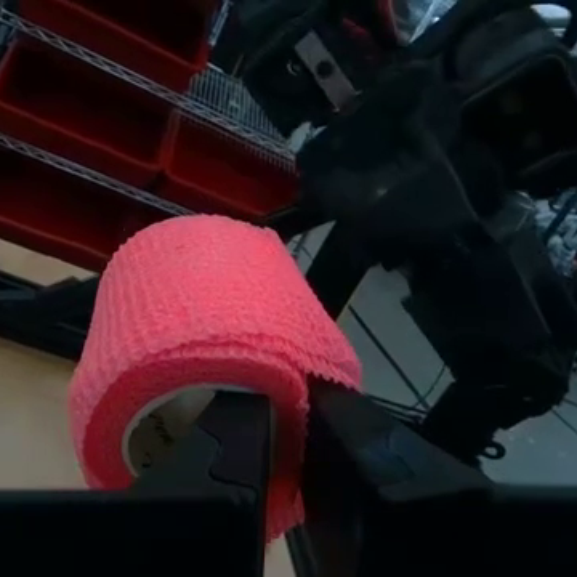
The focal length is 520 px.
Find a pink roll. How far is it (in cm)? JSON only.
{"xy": [212, 321], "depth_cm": 8.7}
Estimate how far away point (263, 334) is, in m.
0.086
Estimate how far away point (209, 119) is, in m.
1.759
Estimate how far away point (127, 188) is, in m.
1.695
